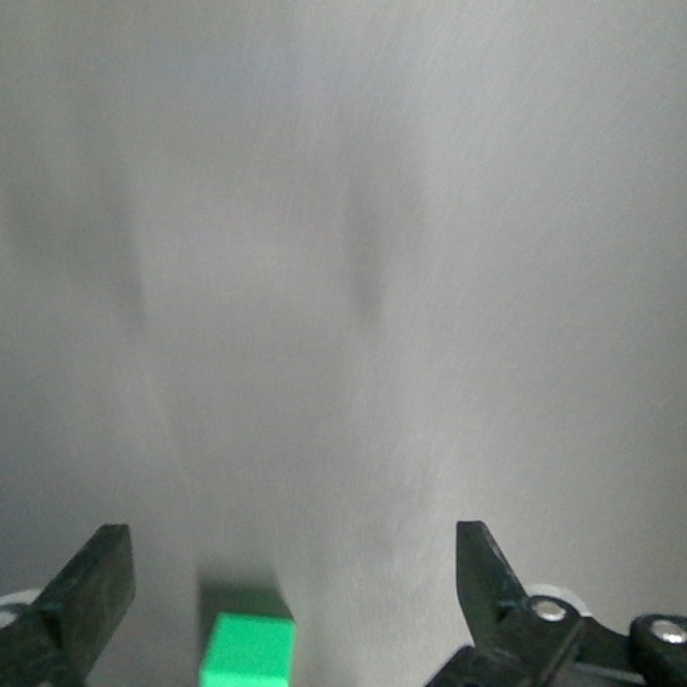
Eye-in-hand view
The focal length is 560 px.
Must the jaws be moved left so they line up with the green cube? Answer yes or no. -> yes
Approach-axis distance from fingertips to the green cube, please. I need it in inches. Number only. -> 2.6
